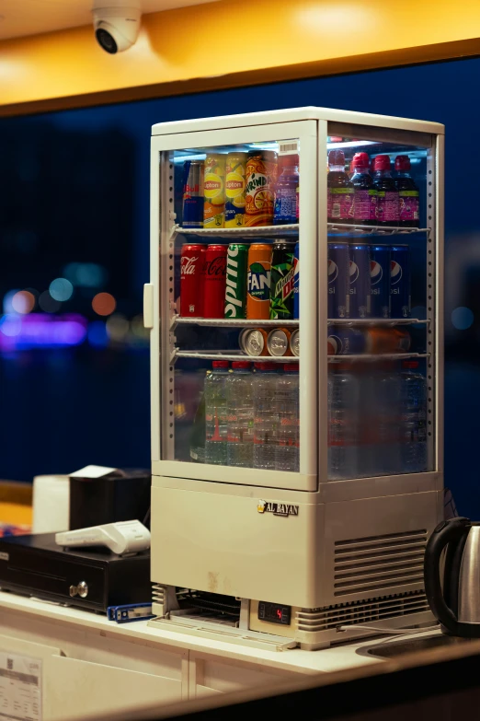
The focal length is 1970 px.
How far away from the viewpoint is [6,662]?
5926 mm

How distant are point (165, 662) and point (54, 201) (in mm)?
3525

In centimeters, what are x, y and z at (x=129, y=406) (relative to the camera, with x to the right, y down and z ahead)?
(-44, 18, 788)

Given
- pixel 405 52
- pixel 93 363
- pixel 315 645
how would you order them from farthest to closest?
pixel 93 363
pixel 405 52
pixel 315 645

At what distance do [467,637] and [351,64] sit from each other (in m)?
2.38

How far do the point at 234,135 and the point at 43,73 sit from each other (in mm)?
3296

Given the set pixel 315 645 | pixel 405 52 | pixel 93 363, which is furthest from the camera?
pixel 93 363

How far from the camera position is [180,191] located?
551 cm

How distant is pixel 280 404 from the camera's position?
5117 millimetres

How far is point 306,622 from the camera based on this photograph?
4.84m

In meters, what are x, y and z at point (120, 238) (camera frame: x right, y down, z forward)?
(-0.48, -0.49, 7.95)

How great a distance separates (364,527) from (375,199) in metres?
0.86

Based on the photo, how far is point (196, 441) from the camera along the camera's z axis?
5.48 m

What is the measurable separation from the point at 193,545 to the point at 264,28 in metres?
2.32

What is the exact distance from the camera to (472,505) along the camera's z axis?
19.8 feet

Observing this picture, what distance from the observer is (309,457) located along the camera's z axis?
4.87 meters

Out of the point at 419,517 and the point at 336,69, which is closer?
the point at 419,517

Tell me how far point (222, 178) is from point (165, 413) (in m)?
0.69

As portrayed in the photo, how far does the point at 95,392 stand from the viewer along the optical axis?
26.6 ft

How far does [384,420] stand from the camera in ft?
17.3

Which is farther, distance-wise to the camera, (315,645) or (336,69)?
(336,69)

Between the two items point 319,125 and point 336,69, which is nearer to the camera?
point 319,125

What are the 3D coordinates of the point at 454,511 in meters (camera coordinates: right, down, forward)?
(0.61, 0.43, 5.59)
